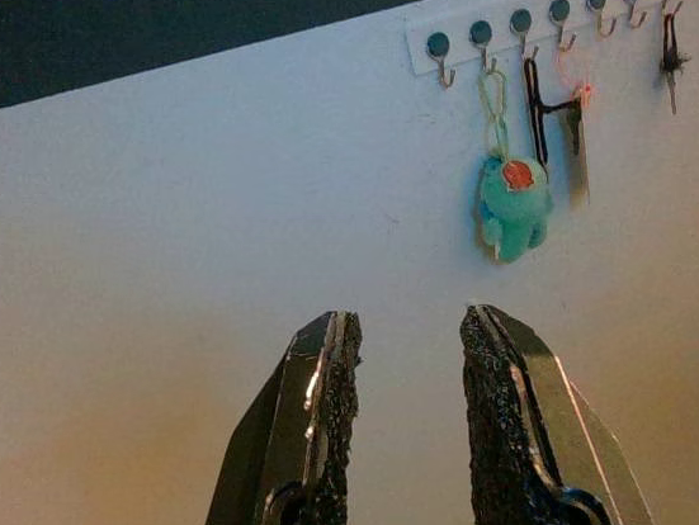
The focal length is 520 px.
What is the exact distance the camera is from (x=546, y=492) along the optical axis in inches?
2.61

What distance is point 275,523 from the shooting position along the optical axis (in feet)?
0.211

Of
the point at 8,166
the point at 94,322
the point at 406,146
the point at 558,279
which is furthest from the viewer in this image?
the point at 558,279

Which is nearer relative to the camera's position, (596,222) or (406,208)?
(406,208)

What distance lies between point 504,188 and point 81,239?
28.4 cm

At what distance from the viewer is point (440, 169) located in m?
0.379

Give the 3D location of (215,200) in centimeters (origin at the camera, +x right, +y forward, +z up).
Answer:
(-8.2, 31.7, 3.7)

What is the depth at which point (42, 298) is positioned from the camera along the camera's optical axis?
0.951 ft

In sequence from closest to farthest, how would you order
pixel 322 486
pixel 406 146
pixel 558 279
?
pixel 322 486
pixel 406 146
pixel 558 279

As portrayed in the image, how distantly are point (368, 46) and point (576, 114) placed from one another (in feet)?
0.619

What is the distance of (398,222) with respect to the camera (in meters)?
0.377

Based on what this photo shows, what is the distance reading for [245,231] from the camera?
1.087 feet

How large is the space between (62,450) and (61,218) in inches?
5.65

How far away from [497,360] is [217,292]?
272 millimetres

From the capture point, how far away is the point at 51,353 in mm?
300

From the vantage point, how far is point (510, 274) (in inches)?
16.91

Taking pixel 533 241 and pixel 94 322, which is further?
pixel 533 241

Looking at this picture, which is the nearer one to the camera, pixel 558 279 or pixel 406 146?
pixel 406 146

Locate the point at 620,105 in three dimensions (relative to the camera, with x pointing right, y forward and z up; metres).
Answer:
(0.226, 0.430, 0.130)

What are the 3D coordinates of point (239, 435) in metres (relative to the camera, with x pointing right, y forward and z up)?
(-0.016, 0.077, -0.026)

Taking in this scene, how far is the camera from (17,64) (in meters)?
0.249

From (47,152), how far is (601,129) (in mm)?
402

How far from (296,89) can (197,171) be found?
0.078 metres
